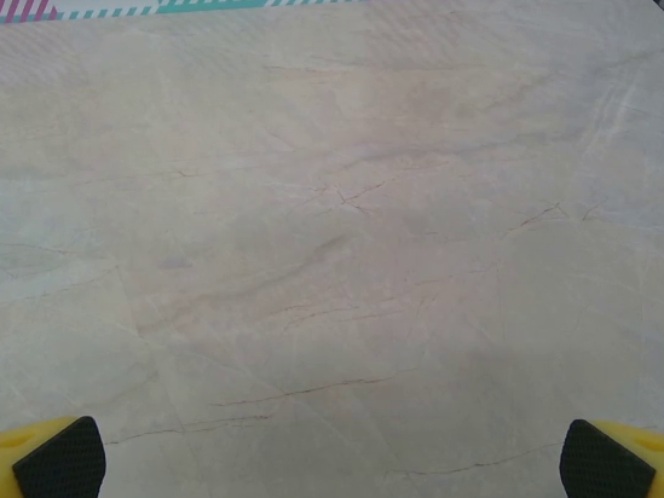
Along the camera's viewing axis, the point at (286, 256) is 8.3in out.
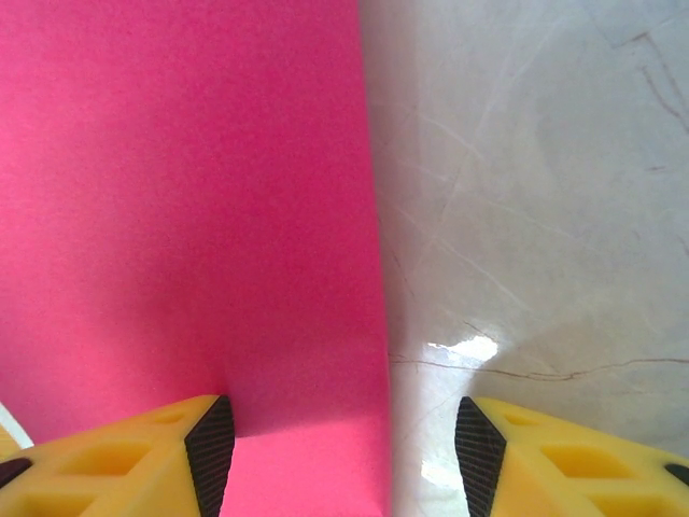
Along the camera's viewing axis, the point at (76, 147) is 3.7in out.
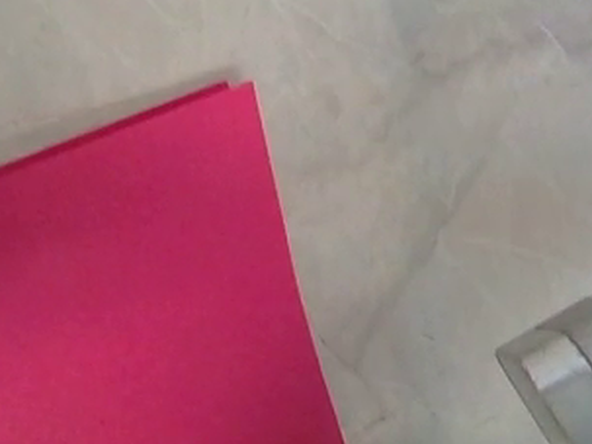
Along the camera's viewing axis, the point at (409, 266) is 7.3in out.
